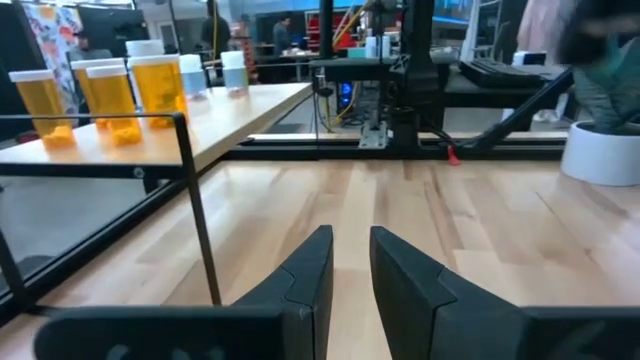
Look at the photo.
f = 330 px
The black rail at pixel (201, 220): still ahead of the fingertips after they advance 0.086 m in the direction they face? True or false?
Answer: True.
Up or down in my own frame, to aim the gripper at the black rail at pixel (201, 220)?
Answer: Down.
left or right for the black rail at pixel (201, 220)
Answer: left
